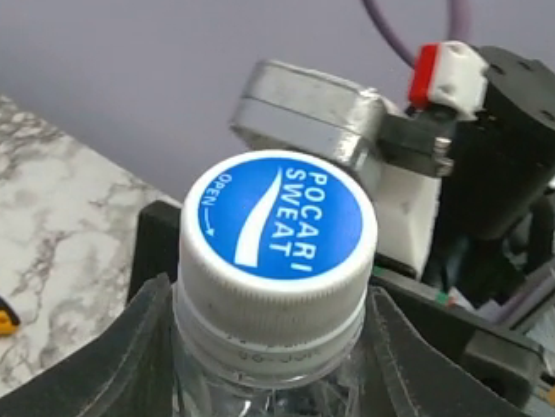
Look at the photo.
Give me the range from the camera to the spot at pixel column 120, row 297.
62.4 cm
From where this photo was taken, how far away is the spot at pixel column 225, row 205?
11.1 cm
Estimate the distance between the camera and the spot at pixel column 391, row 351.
10.1 cm
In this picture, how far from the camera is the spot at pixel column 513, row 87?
24.7 cm
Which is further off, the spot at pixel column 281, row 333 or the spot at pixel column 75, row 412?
the spot at pixel column 281, row 333
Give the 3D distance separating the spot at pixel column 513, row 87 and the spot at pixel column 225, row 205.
17.4 cm
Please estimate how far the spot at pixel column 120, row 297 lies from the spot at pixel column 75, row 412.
56.1 cm
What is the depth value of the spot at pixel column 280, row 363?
11.1 cm
